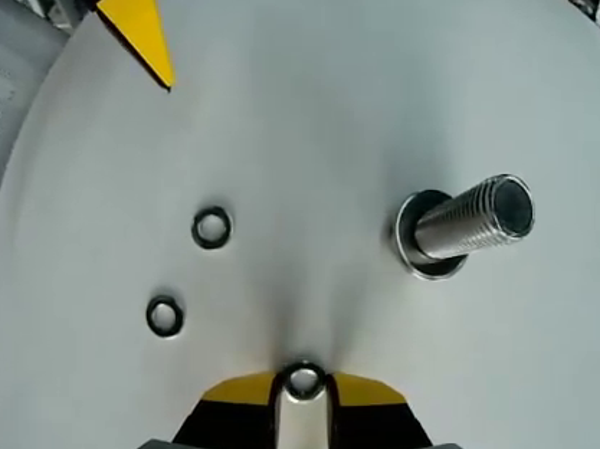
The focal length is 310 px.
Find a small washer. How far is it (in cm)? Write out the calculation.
Location: (210, 232)
Edge pixels: (211, 206), (211, 249)
Size in the image = 249 - 206 = 43 px
Real size ≈ 1.9 cm
Depth = focal length · real size / size in the image = 310 · 1.9 / 43 = 13.7 cm
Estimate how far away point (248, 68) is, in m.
0.143
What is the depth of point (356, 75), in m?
0.141
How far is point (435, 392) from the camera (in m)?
0.120
